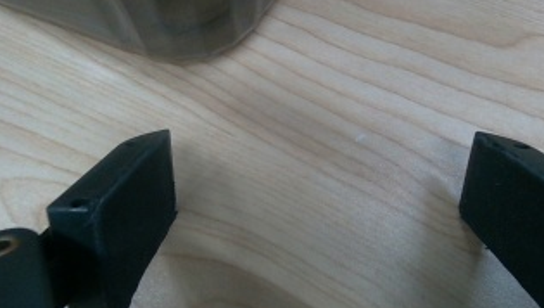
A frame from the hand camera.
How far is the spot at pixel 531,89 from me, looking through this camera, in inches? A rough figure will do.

5 inches

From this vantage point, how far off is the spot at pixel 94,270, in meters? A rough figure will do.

0.06 meters

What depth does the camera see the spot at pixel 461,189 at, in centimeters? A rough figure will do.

10 centimeters

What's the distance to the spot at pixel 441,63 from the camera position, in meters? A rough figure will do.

0.12 meters

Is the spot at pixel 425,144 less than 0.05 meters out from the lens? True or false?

False

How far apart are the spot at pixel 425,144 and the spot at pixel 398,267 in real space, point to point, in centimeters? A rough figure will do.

4 centimeters

